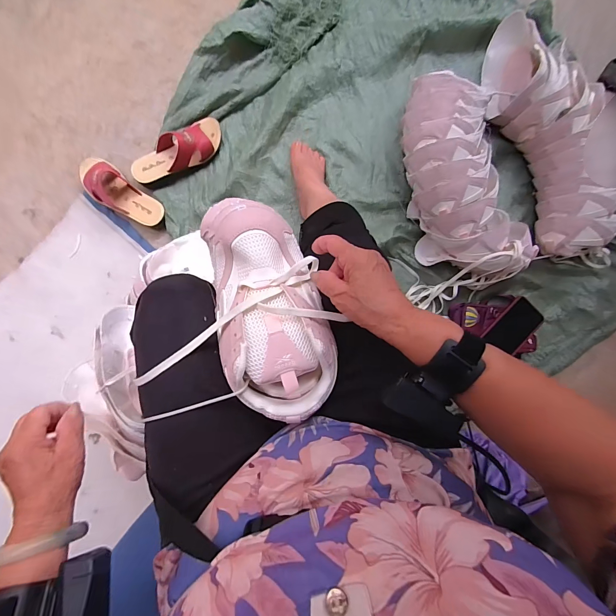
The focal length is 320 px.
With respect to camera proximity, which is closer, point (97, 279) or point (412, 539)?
point (412, 539)

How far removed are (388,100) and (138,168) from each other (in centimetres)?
62.6

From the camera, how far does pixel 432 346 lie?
10.61 inches

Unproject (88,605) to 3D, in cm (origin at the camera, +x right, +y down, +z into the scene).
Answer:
(-16.9, 22.9, 24.9)

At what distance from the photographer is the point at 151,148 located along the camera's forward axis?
0.770m

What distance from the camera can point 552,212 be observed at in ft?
2.390

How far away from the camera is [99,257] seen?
29.49 inches

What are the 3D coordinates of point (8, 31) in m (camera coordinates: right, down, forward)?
(-0.711, -0.657, 0.768)

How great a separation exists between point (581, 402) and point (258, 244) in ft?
1.020

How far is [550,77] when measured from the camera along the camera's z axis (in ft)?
2.181

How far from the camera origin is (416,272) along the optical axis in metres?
0.772

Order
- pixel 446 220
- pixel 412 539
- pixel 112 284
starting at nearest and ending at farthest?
pixel 412 539
pixel 446 220
pixel 112 284

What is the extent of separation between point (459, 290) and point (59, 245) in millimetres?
927

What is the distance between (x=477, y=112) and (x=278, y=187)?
45.0 centimetres

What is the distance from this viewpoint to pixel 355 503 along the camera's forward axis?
251mm

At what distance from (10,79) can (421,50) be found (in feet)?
3.229

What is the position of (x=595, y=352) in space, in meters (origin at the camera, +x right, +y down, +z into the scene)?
(0.707, 0.108, 0.796)

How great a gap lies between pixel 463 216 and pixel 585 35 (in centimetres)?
65.2

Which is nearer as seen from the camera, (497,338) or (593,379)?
(497,338)

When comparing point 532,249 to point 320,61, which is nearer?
point 532,249

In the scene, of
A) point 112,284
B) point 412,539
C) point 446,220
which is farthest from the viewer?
point 112,284

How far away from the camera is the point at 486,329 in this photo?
2.408 ft

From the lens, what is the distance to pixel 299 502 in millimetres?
281
